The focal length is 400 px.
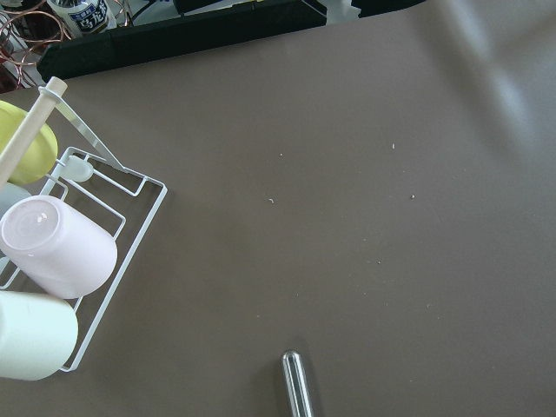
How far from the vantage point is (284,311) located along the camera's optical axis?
46.5 cm

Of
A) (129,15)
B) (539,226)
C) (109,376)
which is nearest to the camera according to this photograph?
(109,376)

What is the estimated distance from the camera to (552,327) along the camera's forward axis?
470 millimetres

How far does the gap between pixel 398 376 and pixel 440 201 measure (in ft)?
0.715

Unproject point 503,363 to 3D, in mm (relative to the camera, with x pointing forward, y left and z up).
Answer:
(457, -255, -173)

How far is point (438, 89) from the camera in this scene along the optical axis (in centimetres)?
55.6

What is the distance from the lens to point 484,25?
59.0 centimetres

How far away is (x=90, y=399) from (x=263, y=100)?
409 mm

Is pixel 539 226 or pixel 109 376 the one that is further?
pixel 539 226

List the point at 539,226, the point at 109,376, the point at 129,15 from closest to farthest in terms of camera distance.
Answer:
the point at 109,376
the point at 539,226
the point at 129,15

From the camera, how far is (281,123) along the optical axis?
53.3 centimetres

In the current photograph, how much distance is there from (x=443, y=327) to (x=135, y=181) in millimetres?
407

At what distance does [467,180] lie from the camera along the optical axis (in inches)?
20.43

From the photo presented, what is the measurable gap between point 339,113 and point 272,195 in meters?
0.146

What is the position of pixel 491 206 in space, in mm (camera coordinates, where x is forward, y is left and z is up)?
(510, -269, 6)

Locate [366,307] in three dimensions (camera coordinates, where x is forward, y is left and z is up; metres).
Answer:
(0.469, -0.102, -0.113)

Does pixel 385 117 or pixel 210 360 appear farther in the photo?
pixel 385 117

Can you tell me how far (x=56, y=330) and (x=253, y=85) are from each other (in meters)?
0.374

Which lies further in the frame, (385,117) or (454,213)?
(385,117)

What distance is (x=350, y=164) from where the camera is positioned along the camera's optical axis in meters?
0.520

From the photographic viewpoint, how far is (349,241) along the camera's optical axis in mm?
491

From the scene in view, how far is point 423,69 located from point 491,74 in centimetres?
9.7

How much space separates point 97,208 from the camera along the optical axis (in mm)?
488
